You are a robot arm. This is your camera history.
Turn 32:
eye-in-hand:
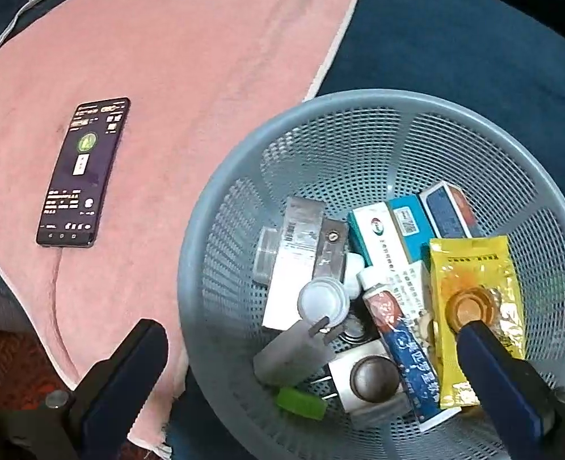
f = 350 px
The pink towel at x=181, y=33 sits 14.1 inches from the camera.
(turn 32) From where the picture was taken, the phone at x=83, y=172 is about 11.3 inches away.
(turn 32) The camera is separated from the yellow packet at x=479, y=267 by 7.7 inches.
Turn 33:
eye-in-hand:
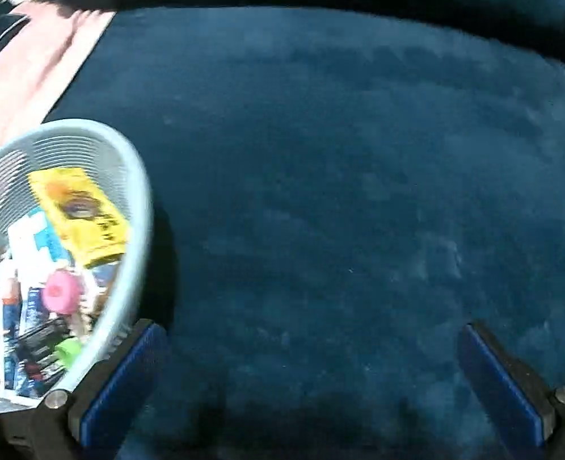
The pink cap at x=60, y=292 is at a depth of 7.9 inches.
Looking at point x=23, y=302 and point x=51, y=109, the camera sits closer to point x=23, y=302.
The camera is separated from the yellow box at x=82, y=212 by 9.4 inches.
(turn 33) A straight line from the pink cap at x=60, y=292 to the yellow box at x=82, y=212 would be 2.6 inches long.
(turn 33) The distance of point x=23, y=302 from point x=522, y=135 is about 20.8 inches.
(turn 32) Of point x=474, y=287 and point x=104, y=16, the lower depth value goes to point x=474, y=287.
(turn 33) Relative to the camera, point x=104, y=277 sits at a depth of 8.5 inches.
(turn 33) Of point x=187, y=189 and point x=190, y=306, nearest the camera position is point x=190, y=306.
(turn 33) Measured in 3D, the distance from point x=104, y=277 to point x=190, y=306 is 2.6 inches.
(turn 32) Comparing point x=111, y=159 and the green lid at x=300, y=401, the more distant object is point x=111, y=159.
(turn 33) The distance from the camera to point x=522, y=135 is 13.1 inches.
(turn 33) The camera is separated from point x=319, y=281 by 9.8 inches.
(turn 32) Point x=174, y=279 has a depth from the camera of 10.0 inches.
